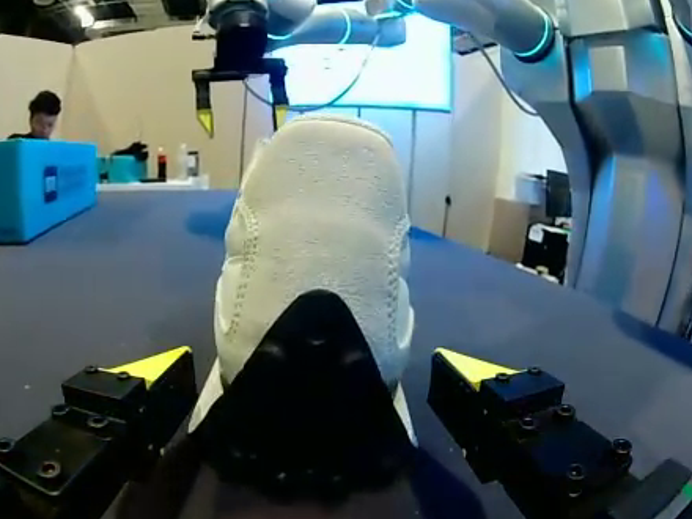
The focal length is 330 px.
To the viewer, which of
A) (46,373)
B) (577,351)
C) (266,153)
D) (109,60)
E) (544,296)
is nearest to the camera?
(266,153)

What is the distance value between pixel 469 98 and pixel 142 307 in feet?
10.322

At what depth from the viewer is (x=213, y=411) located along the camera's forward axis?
9.4 cm

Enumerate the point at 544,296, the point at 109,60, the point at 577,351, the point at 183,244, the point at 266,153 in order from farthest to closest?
1. the point at 109,60
2. the point at 183,244
3. the point at 544,296
4. the point at 577,351
5. the point at 266,153

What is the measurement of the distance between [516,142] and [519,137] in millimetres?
59

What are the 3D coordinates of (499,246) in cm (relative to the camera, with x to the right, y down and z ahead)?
(149.4, -10.2, 299.7)

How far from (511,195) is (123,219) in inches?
125.16

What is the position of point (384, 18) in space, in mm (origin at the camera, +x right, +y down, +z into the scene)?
(112, -600, 673)

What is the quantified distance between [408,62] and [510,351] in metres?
1.724

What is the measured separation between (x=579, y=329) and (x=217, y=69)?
0.518m

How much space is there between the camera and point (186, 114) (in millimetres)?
2001

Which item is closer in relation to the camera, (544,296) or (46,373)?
(46,373)

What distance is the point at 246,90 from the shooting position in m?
1.985

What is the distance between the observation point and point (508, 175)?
9.498 feet

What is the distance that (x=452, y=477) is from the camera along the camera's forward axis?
0.109 metres

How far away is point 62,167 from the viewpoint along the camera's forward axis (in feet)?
1.285

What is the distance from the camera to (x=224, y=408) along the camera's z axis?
0.089 meters

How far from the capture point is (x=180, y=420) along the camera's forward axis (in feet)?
0.297

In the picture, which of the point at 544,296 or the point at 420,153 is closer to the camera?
the point at 544,296

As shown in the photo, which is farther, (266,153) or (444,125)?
(444,125)

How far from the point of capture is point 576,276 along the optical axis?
0.634 metres

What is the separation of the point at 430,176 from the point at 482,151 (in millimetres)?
771

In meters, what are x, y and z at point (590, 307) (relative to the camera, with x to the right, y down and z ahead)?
(0.258, 0.057, 0.279)
